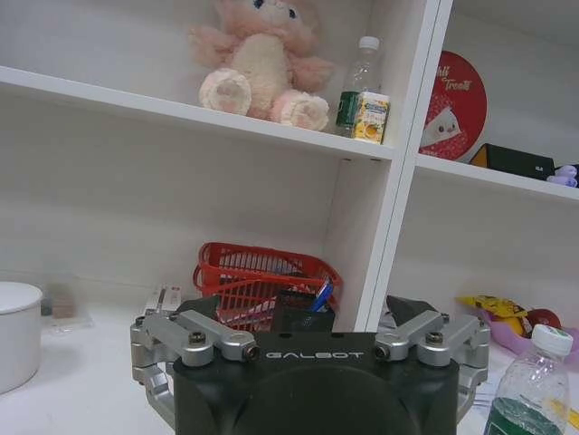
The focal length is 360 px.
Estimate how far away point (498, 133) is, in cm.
79.0
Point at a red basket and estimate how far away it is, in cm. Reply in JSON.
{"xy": [248, 275], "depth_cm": 55.7}
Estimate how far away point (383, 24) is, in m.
0.628
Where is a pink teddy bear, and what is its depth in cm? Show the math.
Pixel: (262, 81)
Edge pixels: (204, 65), (333, 65)
Size in the image = 333 - 204 = 129 px
Real size ≈ 21.8 cm
Distance from the camera = focal length × real size / size in the image = 360 × 21.8 / 129 = 60.8 cm
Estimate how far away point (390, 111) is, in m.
0.545
